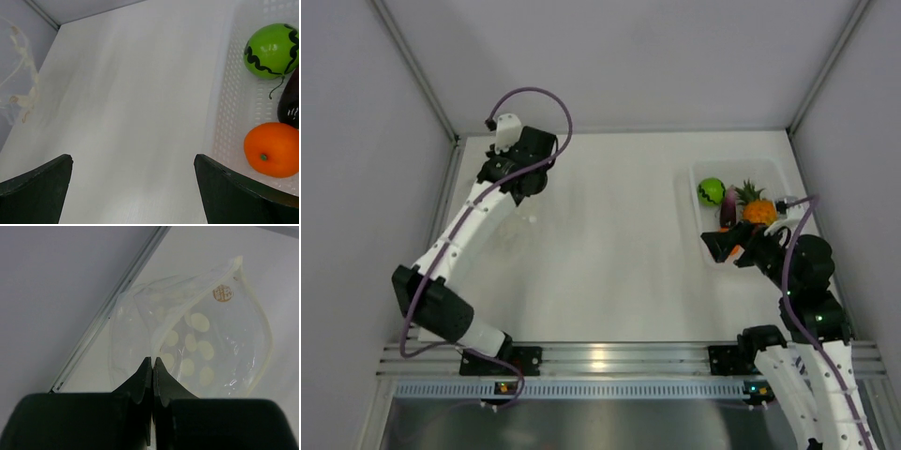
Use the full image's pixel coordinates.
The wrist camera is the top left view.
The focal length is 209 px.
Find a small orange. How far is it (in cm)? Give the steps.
Position in the image: (275, 149)
Endpoints: (275, 122), (275, 177)
Span in the image = 177 − 122 = 55 px
Physical span ≈ 7.6 cm
Distance from the camera = focal length × physical span / span in the image = 209 × 7.6 / 55 = 28.9 cm
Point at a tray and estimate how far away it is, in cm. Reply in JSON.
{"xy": [228, 106], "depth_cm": 31.7}
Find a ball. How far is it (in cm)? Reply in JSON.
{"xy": [273, 50], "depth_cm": 30.2}
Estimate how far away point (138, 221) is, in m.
0.39
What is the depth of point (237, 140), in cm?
33.7
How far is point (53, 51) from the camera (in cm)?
83.7
